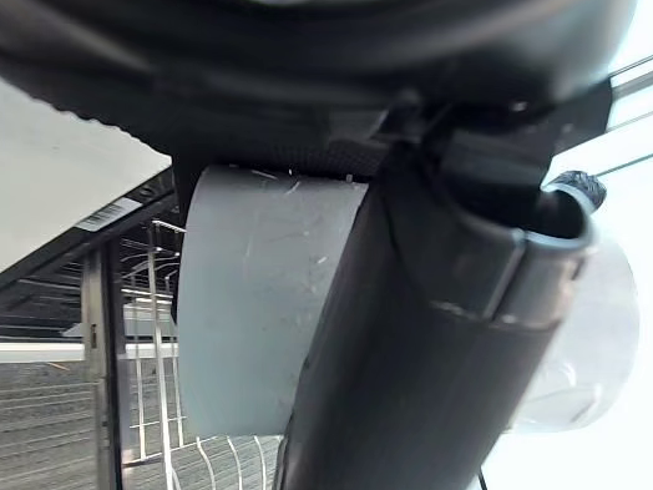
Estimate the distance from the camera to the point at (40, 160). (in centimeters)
21.0

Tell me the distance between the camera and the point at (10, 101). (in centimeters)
17.0

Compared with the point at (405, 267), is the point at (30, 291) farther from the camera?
Yes.

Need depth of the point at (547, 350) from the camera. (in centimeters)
6.6

